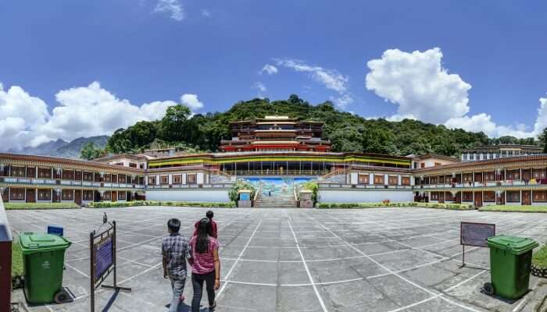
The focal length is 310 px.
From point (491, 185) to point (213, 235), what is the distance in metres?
43.5

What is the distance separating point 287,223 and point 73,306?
555 inches

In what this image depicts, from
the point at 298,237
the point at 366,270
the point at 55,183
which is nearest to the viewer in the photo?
the point at 366,270

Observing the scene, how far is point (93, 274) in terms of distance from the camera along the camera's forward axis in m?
5.12

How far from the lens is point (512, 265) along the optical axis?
6285mm

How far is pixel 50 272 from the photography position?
233 inches

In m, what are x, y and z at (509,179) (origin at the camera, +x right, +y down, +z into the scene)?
(29.29, 2.96, 38.22)

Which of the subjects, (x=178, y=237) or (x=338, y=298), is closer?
(x=178, y=237)

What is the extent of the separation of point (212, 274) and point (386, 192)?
141 feet

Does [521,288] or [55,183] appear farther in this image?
[55,183]

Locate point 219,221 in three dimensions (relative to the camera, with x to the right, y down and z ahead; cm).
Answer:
(-344, 425, 1978)

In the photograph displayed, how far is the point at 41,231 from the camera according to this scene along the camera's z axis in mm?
15367

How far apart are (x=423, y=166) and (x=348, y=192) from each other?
81.0 ft

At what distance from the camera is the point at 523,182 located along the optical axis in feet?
118

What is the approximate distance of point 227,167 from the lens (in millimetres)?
57625

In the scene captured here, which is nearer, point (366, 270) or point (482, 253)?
point (366, 270)

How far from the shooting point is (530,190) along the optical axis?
3588 centimetres

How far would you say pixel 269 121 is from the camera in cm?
7944

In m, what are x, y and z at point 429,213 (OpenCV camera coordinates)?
(14.54, 5.36, 28.67)

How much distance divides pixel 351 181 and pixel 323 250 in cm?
3628

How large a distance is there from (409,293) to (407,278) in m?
1.05

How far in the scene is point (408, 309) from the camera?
587 centimetres

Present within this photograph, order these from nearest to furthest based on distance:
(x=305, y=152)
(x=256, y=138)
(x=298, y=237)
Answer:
(x=298, y=237) < (x=305, y=152) < (x=256, y=138)
